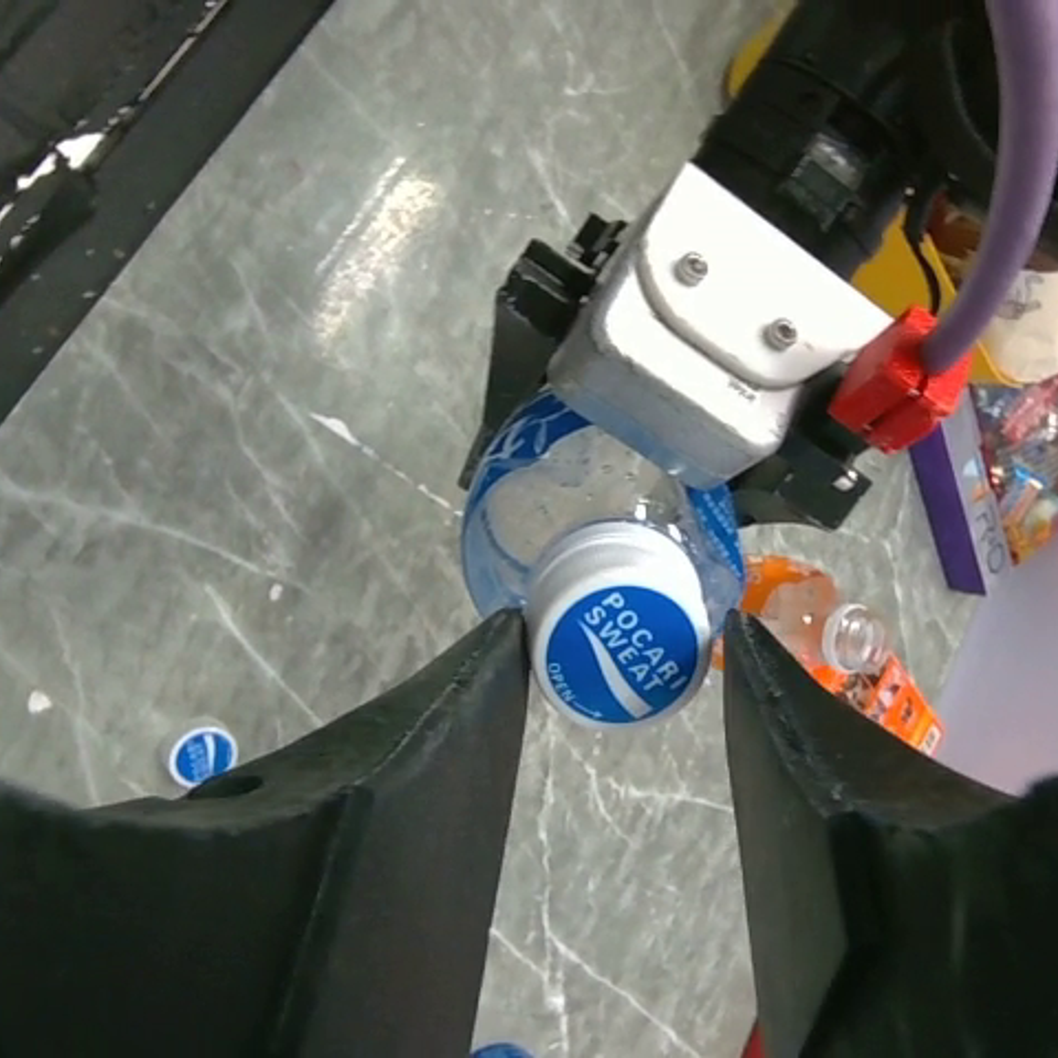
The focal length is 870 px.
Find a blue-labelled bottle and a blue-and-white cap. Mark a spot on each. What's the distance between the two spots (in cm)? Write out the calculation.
Blue-labelled bottle: pixel (620, 560), depth ≈ 13.9 cm
Blue-and-white cap: pixel (616, 611), depth ≈ 13.8 cm
Offset across the image ≈ 0.8 cm
Depth offset = 13.9 - 13.8 = 0.1 cm
Total distance = √(offset across the image² + depth offset²) = √(0.8² + 0.1²) = 0.8 cm
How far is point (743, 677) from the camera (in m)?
0.111
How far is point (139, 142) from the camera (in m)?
0.379
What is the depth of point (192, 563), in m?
0.405
